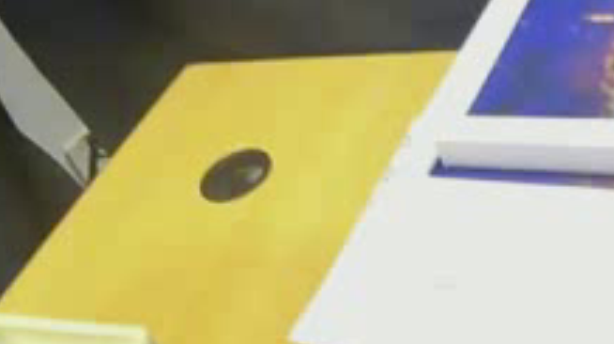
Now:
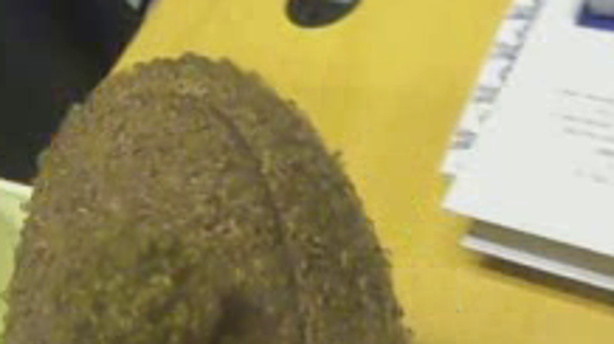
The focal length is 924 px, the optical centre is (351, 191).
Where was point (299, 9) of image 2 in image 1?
[213, 186]
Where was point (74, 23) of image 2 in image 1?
[32, 205]
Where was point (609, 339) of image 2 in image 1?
out of view
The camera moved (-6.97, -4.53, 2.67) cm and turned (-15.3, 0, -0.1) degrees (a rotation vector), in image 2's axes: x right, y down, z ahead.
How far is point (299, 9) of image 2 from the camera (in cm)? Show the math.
Match in image 1: (213, 186)
Lens distortion: too large to triangulate
Estimated depth ≈ 64.7 cm
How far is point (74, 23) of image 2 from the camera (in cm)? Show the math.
Match in image 1: (32, 205)
Lens distortion: too large to triangulate
Estimated depth ≈ 103.4 cm
